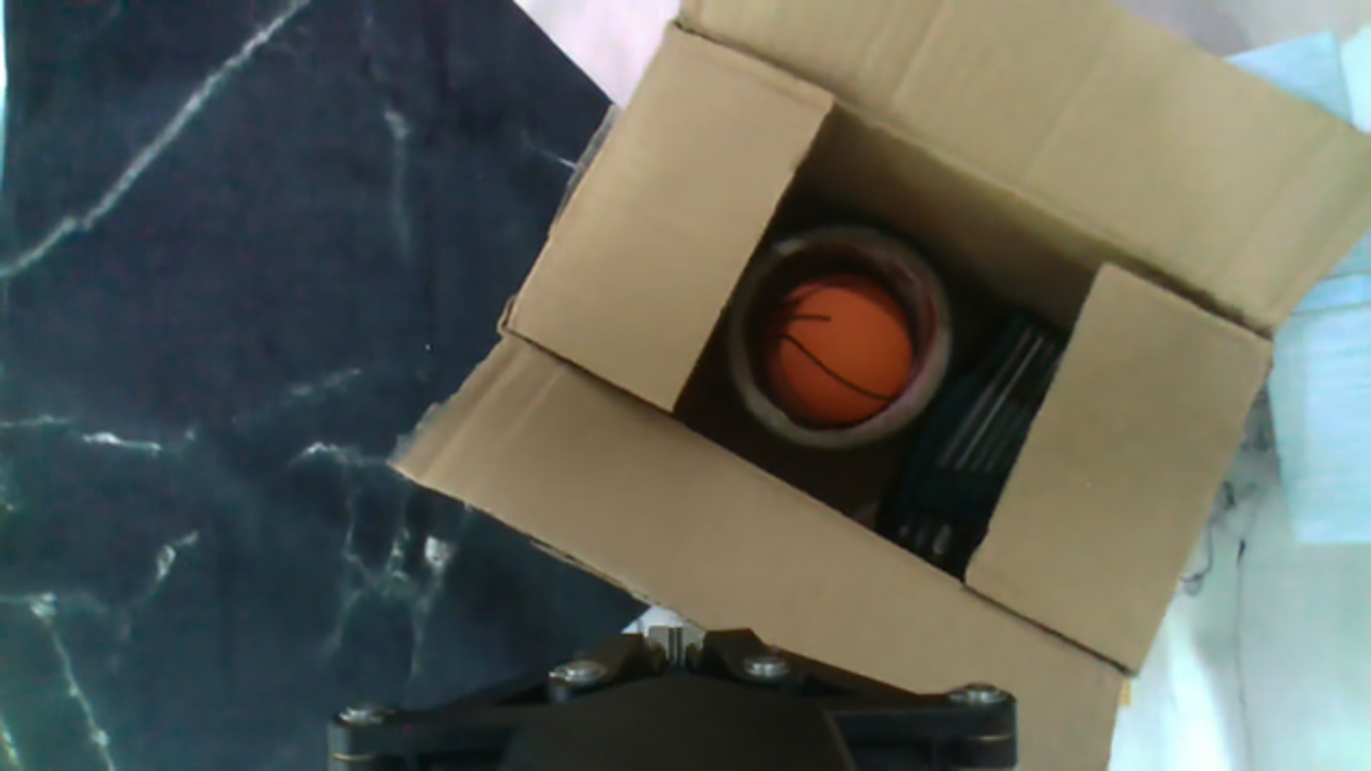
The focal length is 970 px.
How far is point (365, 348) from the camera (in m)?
0.426
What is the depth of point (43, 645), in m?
0.418
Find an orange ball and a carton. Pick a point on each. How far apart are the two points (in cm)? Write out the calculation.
Orange ball: pixel (840, 345), depth ≈ 36.7 cm
Carton: pixel (1121, 191), depth ≈ 27.7 cm
Difference in the image plane ≈ 7.8 cm
Depth difference = 36.7 − 27.7 = 9.0 cm
Distance = √(difference in the image plane² + depth difference²) = √(7.8² + 9.0²) = 11.9 cm
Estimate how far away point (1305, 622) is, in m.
0.414
